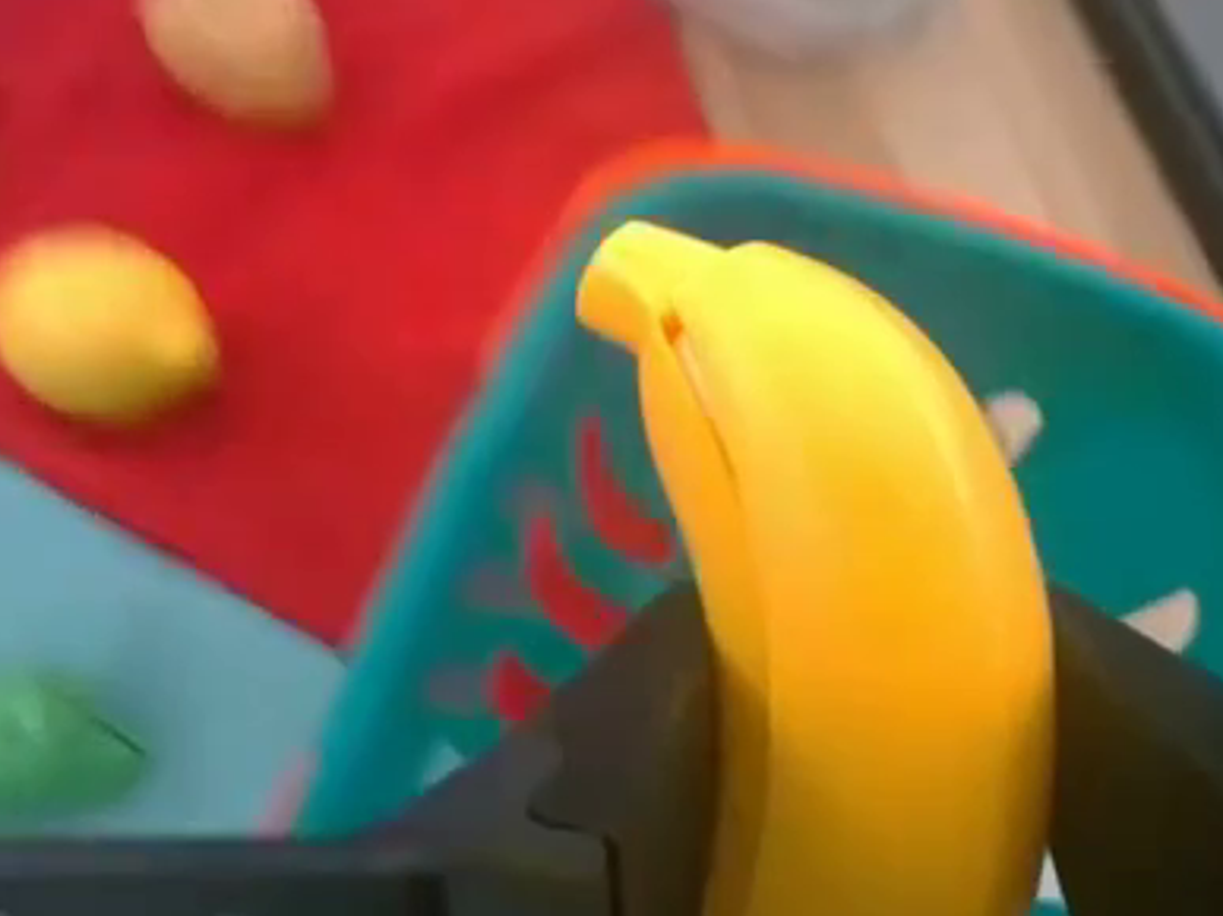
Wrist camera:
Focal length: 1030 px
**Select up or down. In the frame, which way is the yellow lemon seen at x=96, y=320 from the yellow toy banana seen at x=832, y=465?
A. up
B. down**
A

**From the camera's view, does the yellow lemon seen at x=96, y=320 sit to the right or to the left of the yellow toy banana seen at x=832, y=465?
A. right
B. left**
B

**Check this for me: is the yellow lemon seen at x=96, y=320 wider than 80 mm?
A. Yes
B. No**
B

